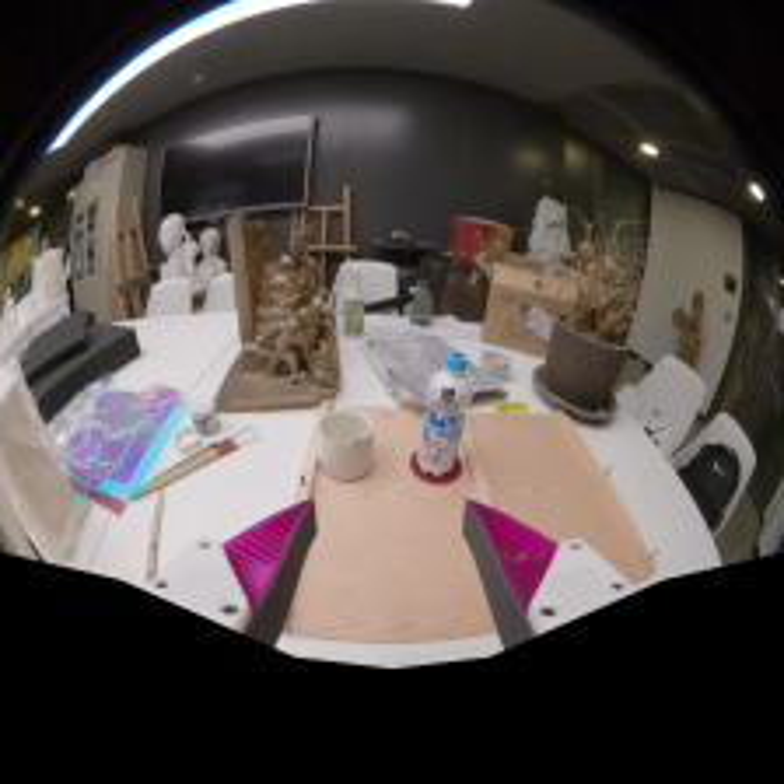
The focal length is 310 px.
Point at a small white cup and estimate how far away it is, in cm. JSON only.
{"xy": [348, 446], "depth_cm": 43.1}
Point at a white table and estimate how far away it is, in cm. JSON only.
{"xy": [222, 509], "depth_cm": 38.4}
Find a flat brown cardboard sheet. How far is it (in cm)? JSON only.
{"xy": [421, 526], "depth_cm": 40.6}
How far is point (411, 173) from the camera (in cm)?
203.2
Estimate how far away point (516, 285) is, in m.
0.898
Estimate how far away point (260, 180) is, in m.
1.855
